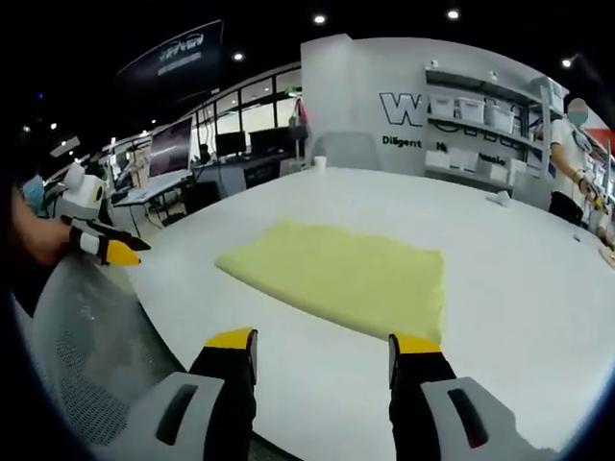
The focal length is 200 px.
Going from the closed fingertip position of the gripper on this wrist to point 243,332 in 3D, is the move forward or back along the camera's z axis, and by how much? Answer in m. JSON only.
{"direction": "back", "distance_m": 0.031}

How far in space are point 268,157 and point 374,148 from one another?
4.793 feet

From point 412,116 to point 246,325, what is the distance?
281.5 centimetres

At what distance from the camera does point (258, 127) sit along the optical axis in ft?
12.02

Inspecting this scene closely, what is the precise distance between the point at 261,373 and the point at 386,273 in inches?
8.85

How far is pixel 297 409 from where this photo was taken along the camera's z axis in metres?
0.14

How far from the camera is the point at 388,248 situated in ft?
1.18

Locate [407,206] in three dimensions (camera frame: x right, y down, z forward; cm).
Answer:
(26.7, -10.1, 56.2)

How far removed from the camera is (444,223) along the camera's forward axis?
0.46 meters

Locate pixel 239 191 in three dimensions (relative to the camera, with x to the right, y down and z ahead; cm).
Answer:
(-93.7, -58.4, 224.0)

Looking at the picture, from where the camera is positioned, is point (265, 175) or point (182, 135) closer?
point (182, 135)

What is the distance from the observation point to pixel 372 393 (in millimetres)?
145

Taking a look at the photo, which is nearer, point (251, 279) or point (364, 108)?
point (251, 279)

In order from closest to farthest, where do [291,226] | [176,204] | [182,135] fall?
[291,226], [182,135], [176,204]

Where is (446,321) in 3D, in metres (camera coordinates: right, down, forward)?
(0.161, 0.102, 0.205)

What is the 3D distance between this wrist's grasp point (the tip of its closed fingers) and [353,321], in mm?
109

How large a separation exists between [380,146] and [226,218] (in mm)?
2497

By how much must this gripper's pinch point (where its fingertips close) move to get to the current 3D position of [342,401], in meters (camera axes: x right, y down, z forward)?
(0.010, 0.091, 0.013)

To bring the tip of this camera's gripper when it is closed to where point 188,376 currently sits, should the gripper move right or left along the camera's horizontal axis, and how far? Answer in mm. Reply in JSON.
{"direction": "left", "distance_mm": 62}

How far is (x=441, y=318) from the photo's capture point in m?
0.21

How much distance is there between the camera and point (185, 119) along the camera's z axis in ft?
1.86

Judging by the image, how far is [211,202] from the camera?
7.952ft

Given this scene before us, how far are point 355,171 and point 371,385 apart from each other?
1079 mm

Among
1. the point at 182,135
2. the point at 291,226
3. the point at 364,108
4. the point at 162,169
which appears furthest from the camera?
the point at 364,108

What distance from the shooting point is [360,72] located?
1994mm

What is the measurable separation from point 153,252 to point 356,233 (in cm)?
50.2

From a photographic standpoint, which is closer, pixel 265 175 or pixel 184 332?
pixel 184 332
